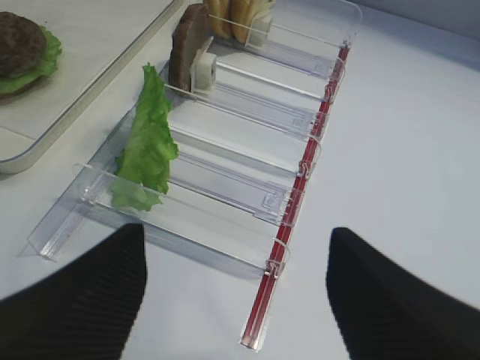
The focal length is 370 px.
closest to fingertips? the patty at (22, 37) / the red strip
Format: JSON
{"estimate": "red strip"}

